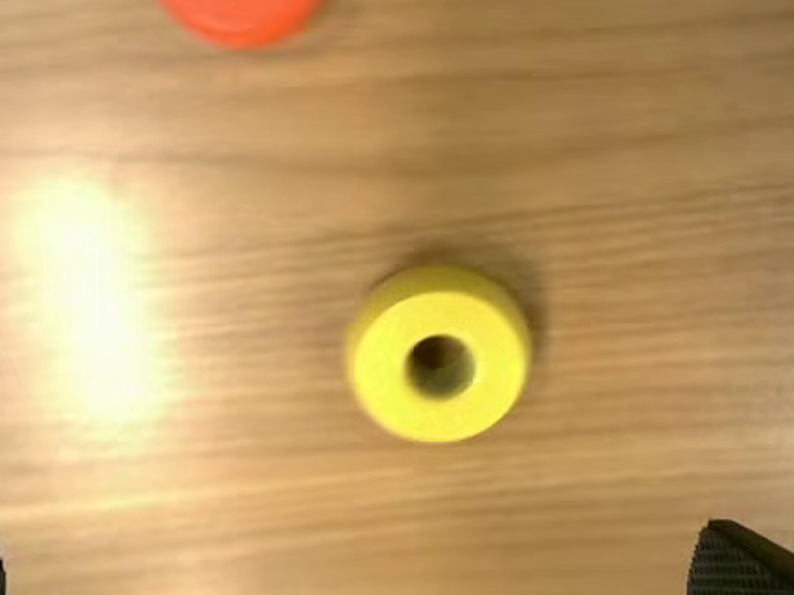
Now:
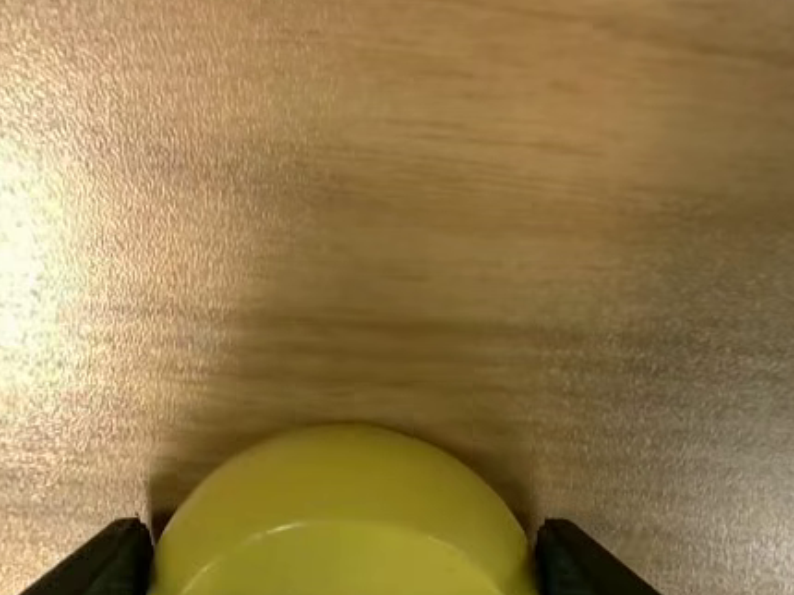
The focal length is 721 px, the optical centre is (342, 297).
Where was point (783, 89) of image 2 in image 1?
[595, 85]
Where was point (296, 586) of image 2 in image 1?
[422, 333]
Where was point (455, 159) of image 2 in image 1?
[458, 142]
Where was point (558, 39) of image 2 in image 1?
[492, 83]
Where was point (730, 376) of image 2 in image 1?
[606, 218]
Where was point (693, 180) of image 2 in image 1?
[565, 131]
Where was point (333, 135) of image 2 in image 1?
[403, 142]
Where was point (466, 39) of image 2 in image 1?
[453, 91]
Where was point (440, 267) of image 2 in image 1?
[460, 191]
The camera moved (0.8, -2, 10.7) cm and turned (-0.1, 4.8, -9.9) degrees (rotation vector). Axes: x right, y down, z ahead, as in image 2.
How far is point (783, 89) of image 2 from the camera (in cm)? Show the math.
Same point in image 1: (595, 85)
Lens distortion: small
Without the rotation = (595, 85) rotated by (0.1, -4.8, 9.9) degrees = (561, 130)
Disparity in x = 561 - 783 = -222 px
Pixels from centre = 561 - 342 = 219 px
Depth = (focal length · move right - pixels from centre · move ahead) / disparity = (721 · 0.8 - 219 · 10.7) / (-222) = (576.8 - 2343.3) / (-222) = -1766.5 / (-222) = 8.0 cm
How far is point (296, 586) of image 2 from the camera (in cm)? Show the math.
Same point in image 1: (422, 333)
Lens distortion: small
Without the rotation = (422, 333) rotated by (0.1, -4.8, 9.9) degrees = (354, 340)
Disparity in y = 340 - 586 = -246 px
Pixels from centre = 340 - 297 = 43 px
Depth = (focal length · move down - pixels from centre · move ahead) / disparity = (721 · (-2) - 43 · 10.7) / (-246) = (-1442 - 460.1) / (-246) = -1902.1 / (-246) = 7.7 cm
